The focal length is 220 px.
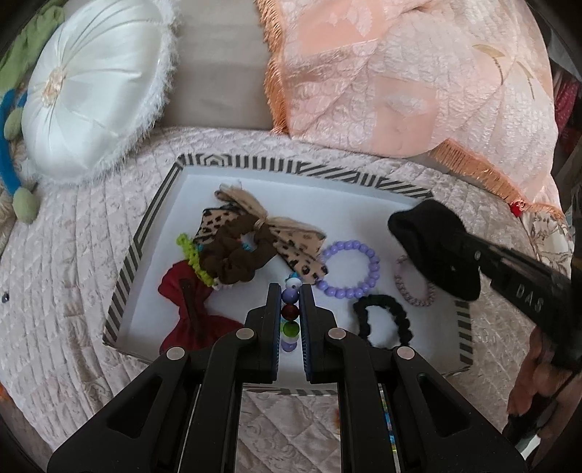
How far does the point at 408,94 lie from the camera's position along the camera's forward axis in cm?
25.7

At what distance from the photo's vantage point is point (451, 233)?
0.14 metres

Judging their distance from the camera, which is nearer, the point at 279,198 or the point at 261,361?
the point at 261,361

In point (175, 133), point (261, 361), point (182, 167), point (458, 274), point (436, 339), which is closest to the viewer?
point (261, 361)

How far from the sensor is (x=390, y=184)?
0.26m

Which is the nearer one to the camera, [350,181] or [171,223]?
[171,223]

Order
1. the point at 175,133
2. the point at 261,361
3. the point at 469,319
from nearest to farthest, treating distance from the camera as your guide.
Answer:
the point at 261,361 < the point at 469,319 < the point at 175,133

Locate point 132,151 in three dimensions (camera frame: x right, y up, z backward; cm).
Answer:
(-23.6, 13.3, -26.2)

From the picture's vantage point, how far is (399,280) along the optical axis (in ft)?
0.70

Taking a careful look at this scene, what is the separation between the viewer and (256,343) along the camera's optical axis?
0.08m

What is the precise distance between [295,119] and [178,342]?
33.9 cm

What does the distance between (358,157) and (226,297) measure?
29.3 centimetres

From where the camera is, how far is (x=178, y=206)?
238 mm

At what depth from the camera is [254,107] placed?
348 mm

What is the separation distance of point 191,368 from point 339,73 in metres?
0.35

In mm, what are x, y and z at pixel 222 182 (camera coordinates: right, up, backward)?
(-82, 70, -264)

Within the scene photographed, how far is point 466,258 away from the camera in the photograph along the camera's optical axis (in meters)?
0.13

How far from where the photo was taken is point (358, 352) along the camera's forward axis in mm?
68

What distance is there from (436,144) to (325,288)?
0.31 m

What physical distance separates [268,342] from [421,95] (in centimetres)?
37.8

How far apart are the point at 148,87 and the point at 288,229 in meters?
0.28

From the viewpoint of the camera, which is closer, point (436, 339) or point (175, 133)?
point (436, 339)

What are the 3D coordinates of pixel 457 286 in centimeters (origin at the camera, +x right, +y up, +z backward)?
(13.9, -3.9, -14.4)
